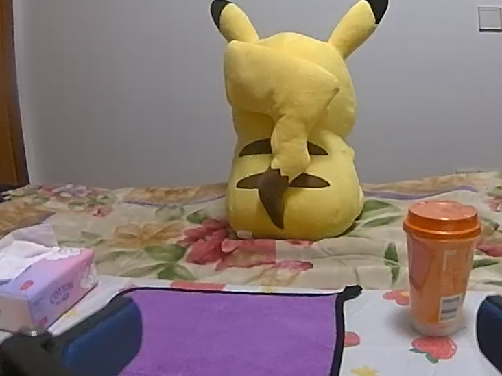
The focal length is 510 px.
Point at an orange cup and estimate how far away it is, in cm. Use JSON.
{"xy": [440, 229], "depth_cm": 48.4}
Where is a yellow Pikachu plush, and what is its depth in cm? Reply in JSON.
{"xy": [288, 83], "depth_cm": 79.4}
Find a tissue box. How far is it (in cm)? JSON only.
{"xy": [25, 303], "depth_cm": 49.6}
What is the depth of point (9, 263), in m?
0.547
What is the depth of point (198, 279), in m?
0.735
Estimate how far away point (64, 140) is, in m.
1.969
